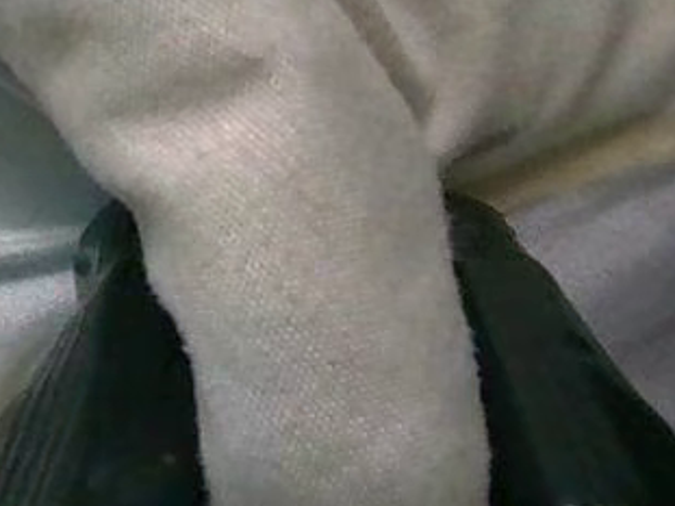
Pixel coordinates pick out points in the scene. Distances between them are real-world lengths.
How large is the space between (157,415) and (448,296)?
0.88 inches

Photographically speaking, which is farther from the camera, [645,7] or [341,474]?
[645,7]

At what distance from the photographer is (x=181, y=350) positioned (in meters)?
0.061

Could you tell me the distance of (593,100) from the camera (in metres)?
0.092

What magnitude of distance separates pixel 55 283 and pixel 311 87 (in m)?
0.047

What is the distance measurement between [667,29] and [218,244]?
0.059 meters

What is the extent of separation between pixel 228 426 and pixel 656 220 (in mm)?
69

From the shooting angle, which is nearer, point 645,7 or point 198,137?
point 198,137

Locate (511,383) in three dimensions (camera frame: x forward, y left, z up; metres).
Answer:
(0.061, -0.011, -0.008)

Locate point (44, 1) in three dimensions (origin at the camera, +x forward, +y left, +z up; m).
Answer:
(0.058, 0.020, 0.017)

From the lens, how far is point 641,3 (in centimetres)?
9.0

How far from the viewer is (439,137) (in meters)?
0.093

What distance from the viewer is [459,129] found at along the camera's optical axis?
92 millimetres

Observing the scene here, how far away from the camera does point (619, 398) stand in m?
0.064

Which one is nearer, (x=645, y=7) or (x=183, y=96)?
(x=183, y=96)

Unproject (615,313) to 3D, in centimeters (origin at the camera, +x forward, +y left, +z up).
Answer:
(11.5, -3.4, -0.7)

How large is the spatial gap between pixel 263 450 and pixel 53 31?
32mm

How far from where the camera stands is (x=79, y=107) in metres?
0.059

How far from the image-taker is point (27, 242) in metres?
0.093

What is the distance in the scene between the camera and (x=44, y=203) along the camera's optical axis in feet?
0.294
